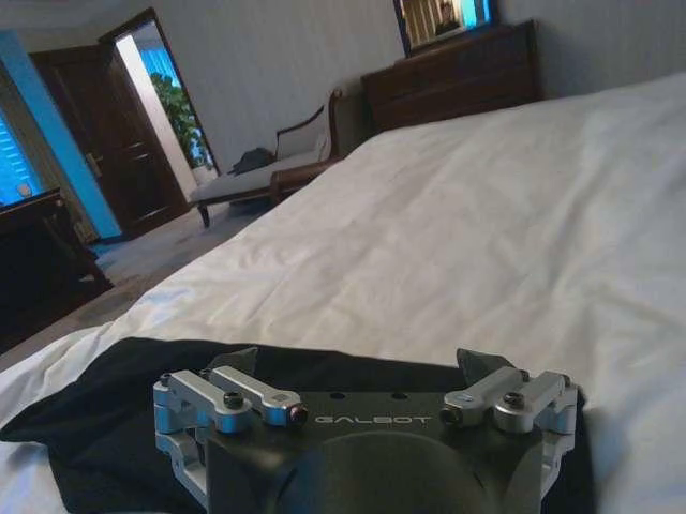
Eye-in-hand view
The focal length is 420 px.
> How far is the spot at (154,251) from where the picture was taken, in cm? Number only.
389.6
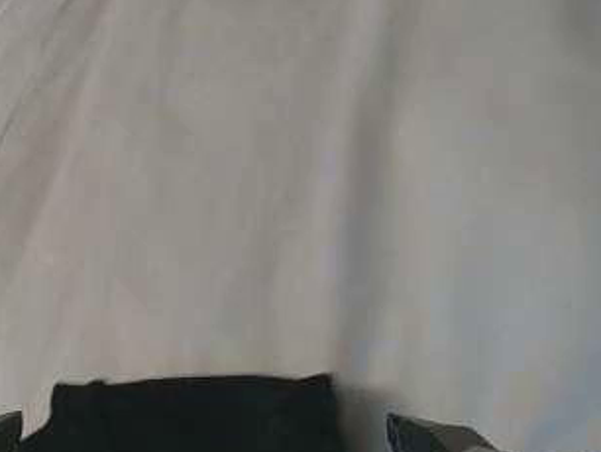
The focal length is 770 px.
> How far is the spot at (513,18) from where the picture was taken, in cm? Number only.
34.8
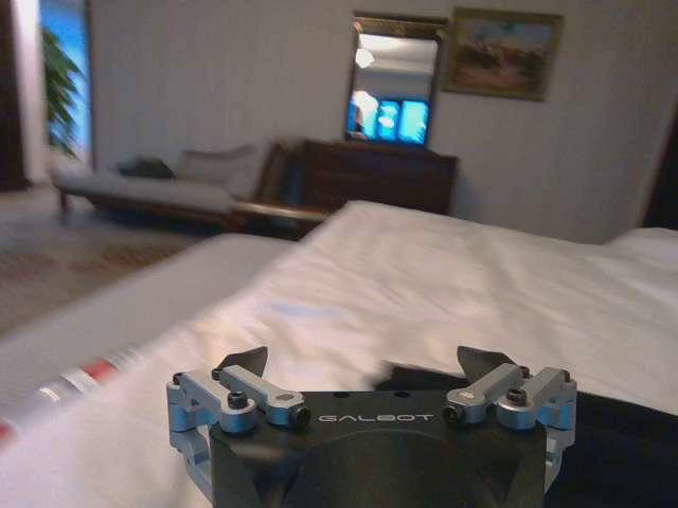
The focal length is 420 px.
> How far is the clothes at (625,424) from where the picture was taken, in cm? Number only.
35.9
